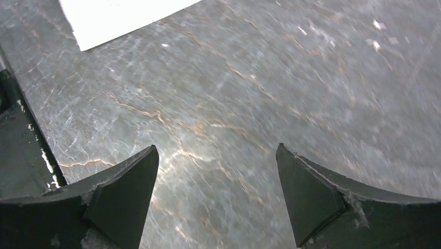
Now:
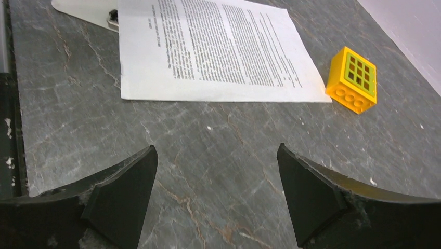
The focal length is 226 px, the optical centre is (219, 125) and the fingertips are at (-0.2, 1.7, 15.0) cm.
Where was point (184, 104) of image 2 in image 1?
[137, 33]
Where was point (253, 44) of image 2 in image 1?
out of view
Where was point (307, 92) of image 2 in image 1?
out of view
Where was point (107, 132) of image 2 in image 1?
[83, 83]
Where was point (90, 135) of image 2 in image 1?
[71, 91]
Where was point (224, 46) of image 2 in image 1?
out of view
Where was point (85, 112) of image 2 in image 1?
[62, 75]
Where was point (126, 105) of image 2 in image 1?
[90, 56]
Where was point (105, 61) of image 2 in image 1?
[63, 28]
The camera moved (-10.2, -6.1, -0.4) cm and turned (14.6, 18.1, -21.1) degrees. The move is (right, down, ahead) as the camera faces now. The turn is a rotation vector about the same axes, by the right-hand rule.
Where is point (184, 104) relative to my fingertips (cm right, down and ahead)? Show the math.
Same point in image 1: (137, 33)
Lens distortion: small
With the camera's turn undone = (137, 33) rotated by (-14.6, -18.1, 21.1) degrees = (90, 48)
Shift in x = 90 - 184 = -94 px
Pixels from centre = 90 - 219 = -129 px
Depth = (focal length * move right - pixels from centre * move ahead) / shift = (226 * (-10.2) - (-129) * (-0.4)) / (-94) = (-2305.2 - 51.6) / (-94) = -2356.8 / (-94) = 25.1 cm
Right of the camera = (x - centre x) * depth / focal length = (184 - 219) * 25.1 / 226 = -3.9 cm
Down from the camera = (y - centre y) * depth / focal length = (104 - 125) * 25.1 / 226 = -2.3 cm
From the fingertips = (right, down, depth) - fingertips = (-3.9, -2.3, 25.1) - (-0.2, 1.7, 15.0) = (-3.7, -4.0, 10.1) cm
If I closed now, would that point be between the fingertips? no
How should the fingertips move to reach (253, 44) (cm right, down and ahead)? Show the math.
Same point in image 1: out of view, so can't triangulate
Estimated depth ~ 33.8 cm
Right of the camera = (x - centre x) * depth / focal length = (253 - 219) * 33.8 / 226 = 5.1 cm
Down from the camera = (y - centre y) * depth / focal length = (44 - 125) * 33.8 / 226 = -12.1 cm
From the fingertips = (right, down, depth) - fingertips = (5.1, -12.1, 33.8) - (-0.2, 1.7, 15.0) = (5.3, -13.8, 18.8) cm
If I closed now, would that point be between the fingertips? no
